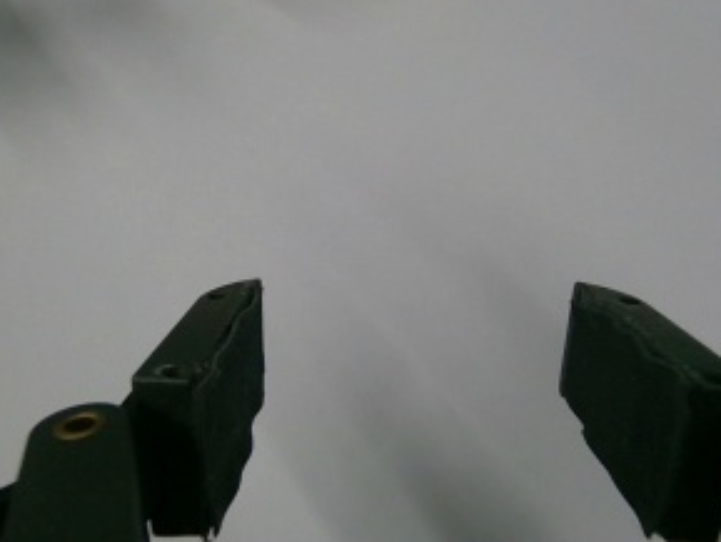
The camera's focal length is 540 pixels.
Say the depth of point [480, 243].
(A) 14 cm
(B) 20 cm
B

Say the depth of point [260, 271].
(A) 20 cm
(B) 46 cm
(C) 30 cm
A

Say the depth of point [617, 528].
(A) 4 cm
(B) 8 cm
(C) 2 cm
(D) 14 cm
D

Say the depth of point [178, 525].
(A) 7 cm
(B) 4 cm
A

Say the depth of point [604, 13].
(A) 43 cm
(B) 15 cm
(C) 9 cm
(D) 26 cm
D

Say the depth of point [547, 218].
(A) 20 cm
(B) 9 cm
A

